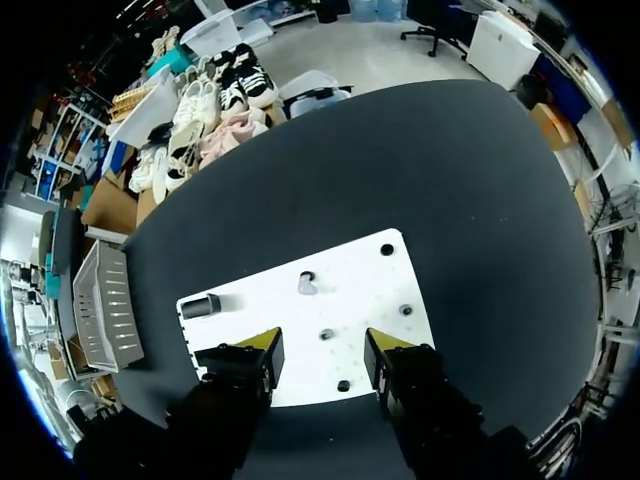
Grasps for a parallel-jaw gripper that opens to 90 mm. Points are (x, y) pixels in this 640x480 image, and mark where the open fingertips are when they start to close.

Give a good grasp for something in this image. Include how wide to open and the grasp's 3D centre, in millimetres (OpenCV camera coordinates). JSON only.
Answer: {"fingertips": [[202, 289], [212, 324]], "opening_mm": 44, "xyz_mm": [-141, 67, 220]}

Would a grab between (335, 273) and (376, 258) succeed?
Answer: No

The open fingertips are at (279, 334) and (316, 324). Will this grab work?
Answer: No

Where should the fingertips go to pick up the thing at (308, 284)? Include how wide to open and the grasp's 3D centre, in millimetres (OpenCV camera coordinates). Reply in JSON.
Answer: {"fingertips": [[293, 305], [328, 263]], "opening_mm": 54, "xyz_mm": [-14, 32, 199]}

